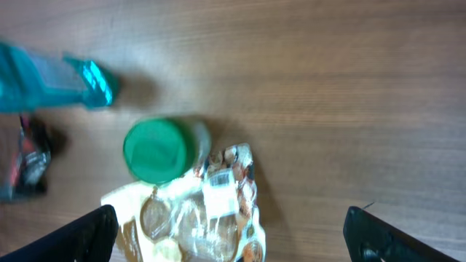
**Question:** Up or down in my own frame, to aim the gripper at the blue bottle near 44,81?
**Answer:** up

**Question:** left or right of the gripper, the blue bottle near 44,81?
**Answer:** left

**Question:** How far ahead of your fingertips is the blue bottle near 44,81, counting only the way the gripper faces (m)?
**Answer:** 0.147

